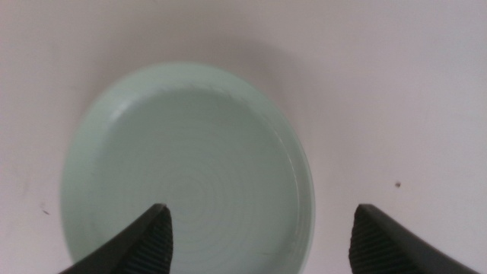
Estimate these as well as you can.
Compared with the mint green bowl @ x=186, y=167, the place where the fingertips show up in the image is lower.
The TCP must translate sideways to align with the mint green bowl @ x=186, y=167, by 4.9 cm left.
